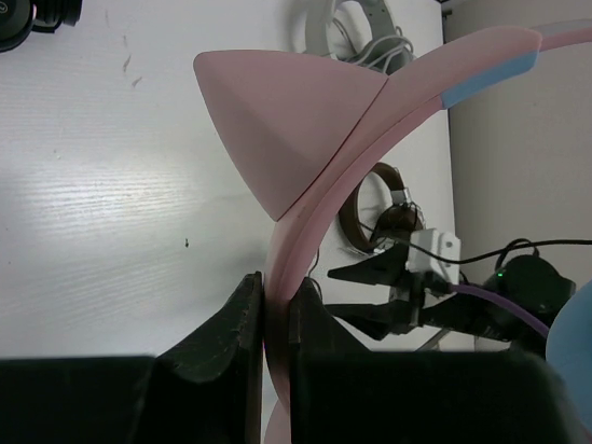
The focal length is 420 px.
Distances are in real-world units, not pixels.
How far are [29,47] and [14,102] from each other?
0.151ft

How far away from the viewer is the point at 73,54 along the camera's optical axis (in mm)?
353

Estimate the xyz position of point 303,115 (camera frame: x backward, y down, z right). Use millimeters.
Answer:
(-106, -26, 2)

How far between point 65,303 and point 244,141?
1.006 feet

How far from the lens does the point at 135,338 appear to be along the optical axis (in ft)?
1.283

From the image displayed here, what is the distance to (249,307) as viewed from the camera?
0.363 ft

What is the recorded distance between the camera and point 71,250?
351mm

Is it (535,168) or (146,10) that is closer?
(146,10)

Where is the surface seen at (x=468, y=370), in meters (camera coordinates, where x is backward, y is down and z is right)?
(-0.034, 0.012, 0.014)

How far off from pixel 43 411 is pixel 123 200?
1.246 ft

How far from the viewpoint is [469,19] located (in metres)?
1.027

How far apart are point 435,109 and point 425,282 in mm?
302

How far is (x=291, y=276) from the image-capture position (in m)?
0.115

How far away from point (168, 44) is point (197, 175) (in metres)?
0.131

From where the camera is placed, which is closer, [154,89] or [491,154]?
[154,89]

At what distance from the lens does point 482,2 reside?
1.003m

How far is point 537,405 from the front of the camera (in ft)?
0.105

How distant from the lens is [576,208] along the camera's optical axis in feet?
2.993

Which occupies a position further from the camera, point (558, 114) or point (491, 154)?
point (491, 154)

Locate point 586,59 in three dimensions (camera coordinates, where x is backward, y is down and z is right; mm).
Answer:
(-876, -339, 606)

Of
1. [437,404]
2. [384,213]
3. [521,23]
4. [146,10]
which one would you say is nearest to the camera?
[437,404]

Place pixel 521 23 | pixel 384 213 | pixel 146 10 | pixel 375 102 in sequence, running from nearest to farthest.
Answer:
pixel 375 102
pixel 146 10
pixel 384 213
pixel 521 23

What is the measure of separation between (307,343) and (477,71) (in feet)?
0.233
